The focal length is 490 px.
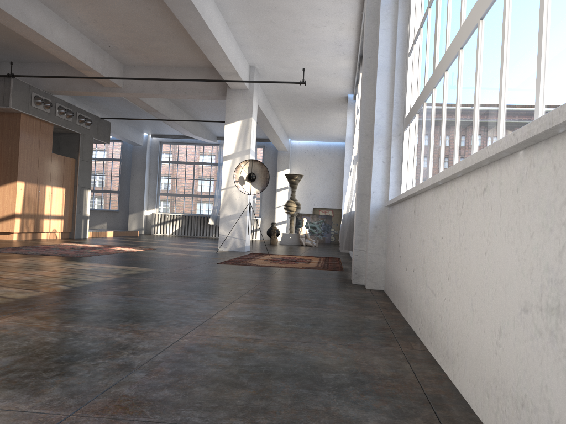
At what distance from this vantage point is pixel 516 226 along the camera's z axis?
1.33 m

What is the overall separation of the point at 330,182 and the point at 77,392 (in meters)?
17.8

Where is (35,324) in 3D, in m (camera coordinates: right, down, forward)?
(-1.42, 0.54, 2.59)

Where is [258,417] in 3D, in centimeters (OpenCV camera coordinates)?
(-14, 59, 149)

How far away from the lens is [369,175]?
528 cm

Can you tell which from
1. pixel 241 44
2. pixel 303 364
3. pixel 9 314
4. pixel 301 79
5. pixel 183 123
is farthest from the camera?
pixel 183 123

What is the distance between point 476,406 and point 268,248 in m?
11.2

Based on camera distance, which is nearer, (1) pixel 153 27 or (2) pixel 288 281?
(2) pixel 288 281

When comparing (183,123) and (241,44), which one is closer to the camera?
(241,44)

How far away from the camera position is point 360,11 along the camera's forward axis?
757cm

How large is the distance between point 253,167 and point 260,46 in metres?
2.34

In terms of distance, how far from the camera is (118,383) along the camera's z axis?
173cm

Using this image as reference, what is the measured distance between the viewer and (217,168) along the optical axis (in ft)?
64.0

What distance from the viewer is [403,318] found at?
3.33m

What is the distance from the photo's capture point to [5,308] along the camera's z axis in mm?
2960

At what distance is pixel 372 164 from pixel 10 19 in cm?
609

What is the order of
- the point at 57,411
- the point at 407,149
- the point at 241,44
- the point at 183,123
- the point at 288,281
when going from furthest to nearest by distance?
the point at 183,123
the point at 241,44
the point at 288,281
the point at 407,149
the point at 57,411

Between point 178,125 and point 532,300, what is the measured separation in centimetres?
1469

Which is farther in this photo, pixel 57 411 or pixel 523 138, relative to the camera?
pixel 57 411

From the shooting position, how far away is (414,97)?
423cm

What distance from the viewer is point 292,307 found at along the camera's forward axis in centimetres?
353

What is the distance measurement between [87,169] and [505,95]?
12993 millimetres

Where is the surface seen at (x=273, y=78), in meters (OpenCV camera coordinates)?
(-0.69, -3.32, 11.21)
